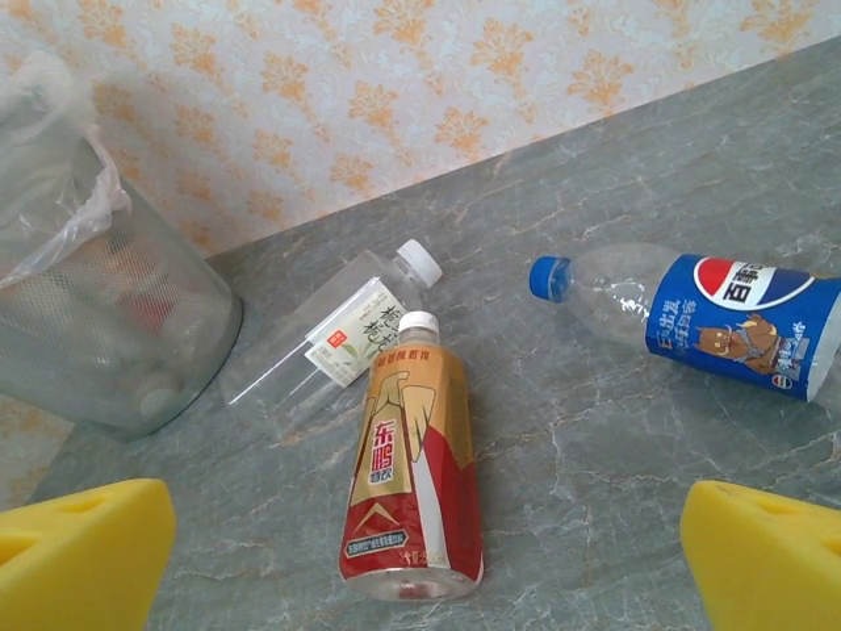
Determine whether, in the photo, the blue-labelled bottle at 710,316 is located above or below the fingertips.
above
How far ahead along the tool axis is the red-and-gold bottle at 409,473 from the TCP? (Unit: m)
0.137
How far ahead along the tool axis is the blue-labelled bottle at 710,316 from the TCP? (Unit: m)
0.161
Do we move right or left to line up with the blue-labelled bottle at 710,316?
right
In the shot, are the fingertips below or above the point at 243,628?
above
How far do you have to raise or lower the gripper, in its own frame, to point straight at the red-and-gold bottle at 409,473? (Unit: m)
down by 0.123
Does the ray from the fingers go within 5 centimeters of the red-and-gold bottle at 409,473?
nope
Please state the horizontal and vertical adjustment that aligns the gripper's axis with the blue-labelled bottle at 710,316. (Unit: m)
right by 0.143, down by 0.042
